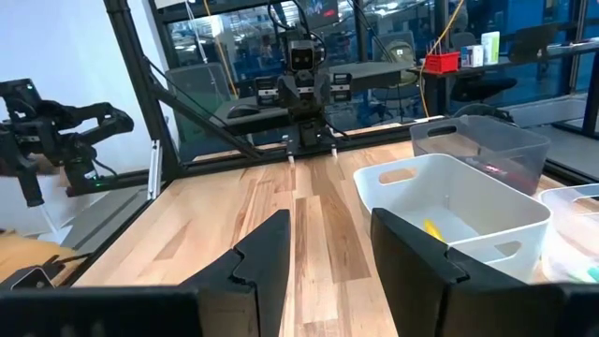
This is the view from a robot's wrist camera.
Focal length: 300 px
Pixel x=288, y=204 is at a depth of 54.2 cm.
Along the camera's viewing axis, pixel x=458, y=51 is 241.7 cm out.
The depth gap between pixel x=358, y=227 and the farther pixel x=431, y=41 is 285.0 cm.
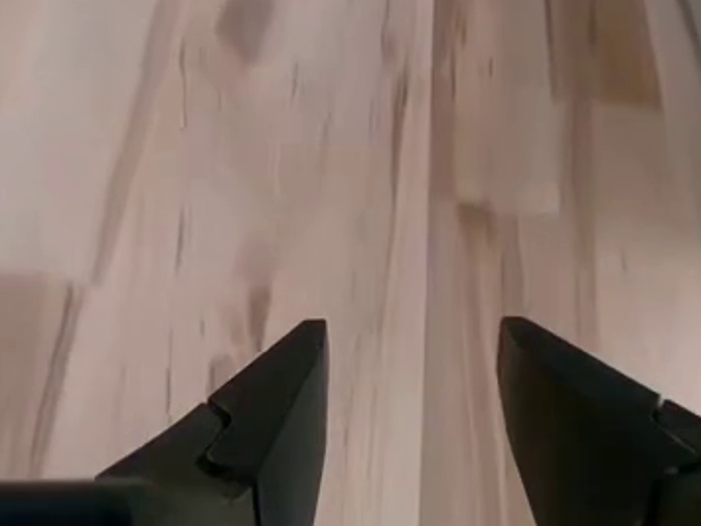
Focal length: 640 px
Pixel x=542, y=303 is at a depth of 18.9 cm.
Along the camera's viewing axis, pixel x=615, y=135 is 22.0 cm out.
